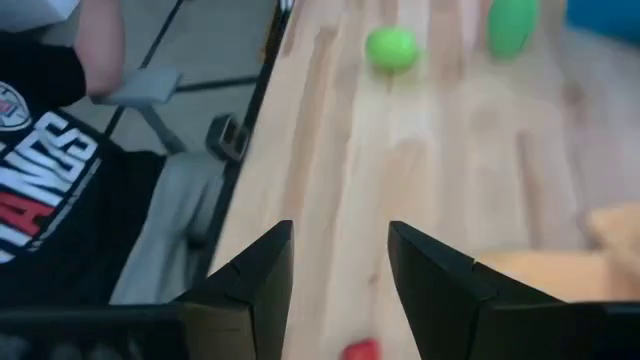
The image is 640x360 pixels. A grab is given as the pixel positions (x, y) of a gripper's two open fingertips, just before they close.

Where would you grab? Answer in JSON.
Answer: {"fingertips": [[362, 56], [424, 54]]}

